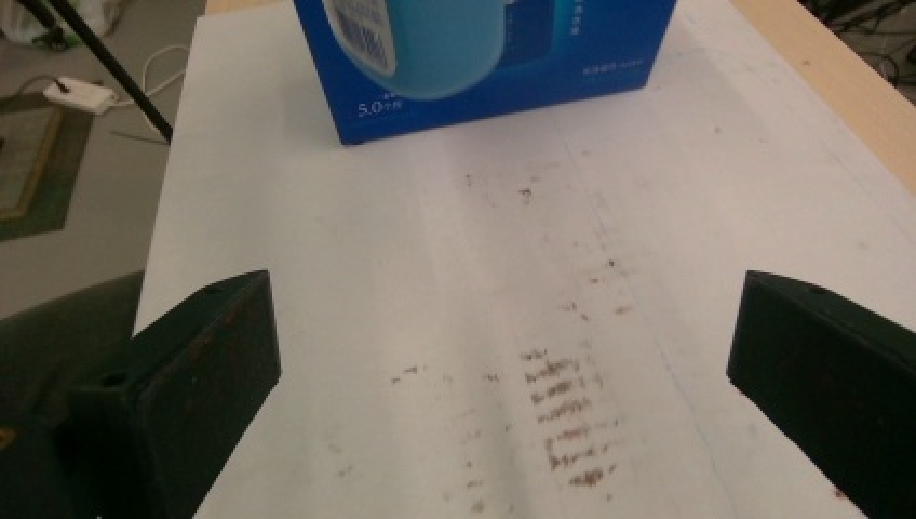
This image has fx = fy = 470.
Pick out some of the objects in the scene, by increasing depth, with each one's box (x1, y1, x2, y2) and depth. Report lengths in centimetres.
- blue box: [294, 0, 674, 145]; 30.8 cm
- white power strip: [43, 76, 117, 115]; 148.6 cm

